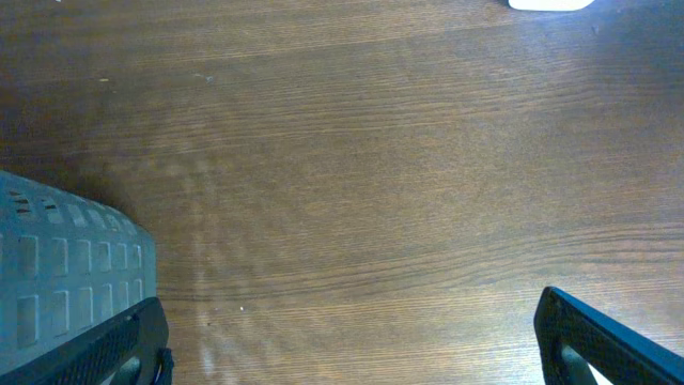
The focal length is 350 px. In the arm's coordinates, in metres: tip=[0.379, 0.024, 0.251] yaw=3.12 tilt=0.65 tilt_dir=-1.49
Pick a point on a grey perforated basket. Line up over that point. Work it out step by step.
Grey perforated basket: pixel (77, 252)
Going straight down, the gripper lands at: (361, 276)
Offset right in the image ≈ -0.195 m
Offset up in the image ≈ 0.019 m
Image right, in the arm's axes = (cos(yaw), sin(yaw)) = (cos(3.12), sin(3.12)) = (-1.000, 0.022)
Image up, in the arm's axes = (-sin(yaw), cos(yaw)) = (-0.022, -1.000)
Move = offset right · image right + offset up · image up = -0.195 · (-1.000, 0.022) + 0.019 · (-0.022, -1.000) = (0.195, -0.023) m
New position = tip + move = (0.379, 0.024) + (0.195, -0.023) = (0.574, 0.001) m
Length of the move = √(0.195² + (-0.023)²) = 0.196 m
Lined up before the move (within 0.02 m)? 0.196 ≥ 0.02, so no
